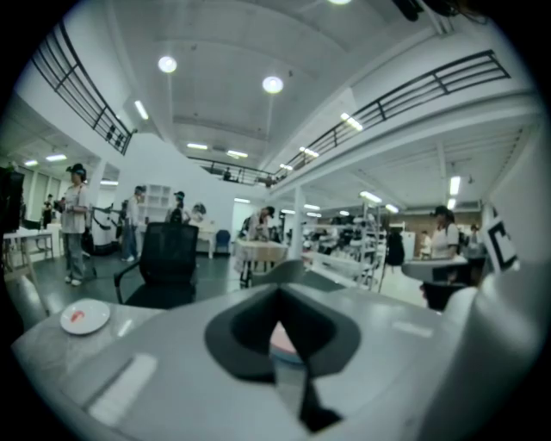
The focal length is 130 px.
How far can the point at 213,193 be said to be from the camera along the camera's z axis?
3.58 m

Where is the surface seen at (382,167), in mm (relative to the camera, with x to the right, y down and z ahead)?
(2514, -1274, 2444)

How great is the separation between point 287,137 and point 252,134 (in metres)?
2.24

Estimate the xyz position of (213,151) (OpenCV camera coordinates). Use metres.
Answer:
(-3.957, -4.359, 7.027)

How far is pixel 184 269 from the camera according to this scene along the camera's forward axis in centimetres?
86.8

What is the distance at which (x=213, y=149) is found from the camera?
22.408 ft

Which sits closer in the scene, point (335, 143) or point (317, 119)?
point (335, 143)

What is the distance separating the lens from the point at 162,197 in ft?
9.20

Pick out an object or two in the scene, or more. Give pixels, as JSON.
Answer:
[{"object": "pink plate", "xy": [281, 342]}, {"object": "white plate", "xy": [85, 317]}]

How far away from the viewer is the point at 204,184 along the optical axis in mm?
3429

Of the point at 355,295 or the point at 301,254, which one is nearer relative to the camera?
the point at 355,295

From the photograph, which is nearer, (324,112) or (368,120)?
(368,120)

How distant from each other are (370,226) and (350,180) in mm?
1723

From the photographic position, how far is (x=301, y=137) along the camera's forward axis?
518.1 cm

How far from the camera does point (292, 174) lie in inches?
155.73

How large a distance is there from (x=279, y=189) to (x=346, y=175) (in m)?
2.57

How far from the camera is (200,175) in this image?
335.3 cm

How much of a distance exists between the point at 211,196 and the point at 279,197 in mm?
2652
